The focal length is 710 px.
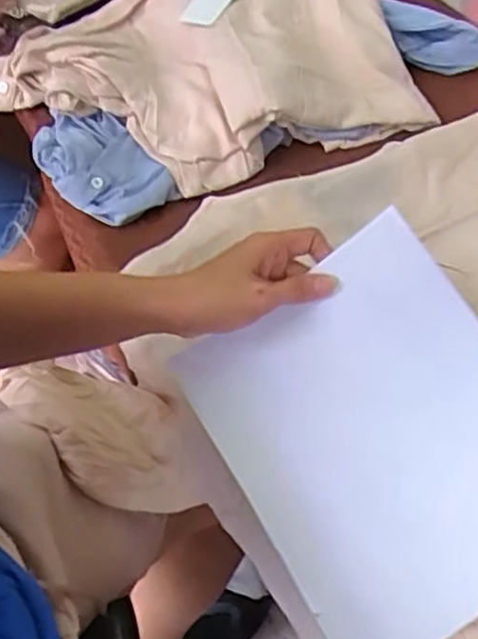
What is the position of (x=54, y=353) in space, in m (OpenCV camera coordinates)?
(-0.128, 0.023, 0.498)

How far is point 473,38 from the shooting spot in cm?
76.8

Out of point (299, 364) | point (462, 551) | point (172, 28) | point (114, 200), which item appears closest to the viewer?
point (462, 551)

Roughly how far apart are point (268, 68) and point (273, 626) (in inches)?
31.56

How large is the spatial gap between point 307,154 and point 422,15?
0.213 meters

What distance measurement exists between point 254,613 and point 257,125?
71.1 cm

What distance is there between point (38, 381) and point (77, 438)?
0.071 metres

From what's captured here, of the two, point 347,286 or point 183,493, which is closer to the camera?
point 347,286

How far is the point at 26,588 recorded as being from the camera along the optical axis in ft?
1.588

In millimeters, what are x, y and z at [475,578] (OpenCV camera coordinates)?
(150, 164, 449)

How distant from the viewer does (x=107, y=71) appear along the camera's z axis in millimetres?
747

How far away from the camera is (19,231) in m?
0.990

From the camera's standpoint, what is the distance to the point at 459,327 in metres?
0.476

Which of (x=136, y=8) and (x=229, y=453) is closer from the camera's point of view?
(x=229, y=453)

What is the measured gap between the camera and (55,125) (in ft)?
2.392

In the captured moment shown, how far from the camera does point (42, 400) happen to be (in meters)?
0.630

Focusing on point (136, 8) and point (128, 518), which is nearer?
point (128, 518)

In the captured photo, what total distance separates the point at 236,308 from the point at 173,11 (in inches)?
19.31

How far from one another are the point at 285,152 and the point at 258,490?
384 millimetres

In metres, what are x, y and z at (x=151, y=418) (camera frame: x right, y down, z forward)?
(-0.080, 0.090, 0.653)

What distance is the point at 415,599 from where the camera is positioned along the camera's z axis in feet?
1.482

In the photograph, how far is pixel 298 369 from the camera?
1.662 feet

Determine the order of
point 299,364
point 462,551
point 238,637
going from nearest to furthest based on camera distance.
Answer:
point 462,551, point 299,364, point 238,637
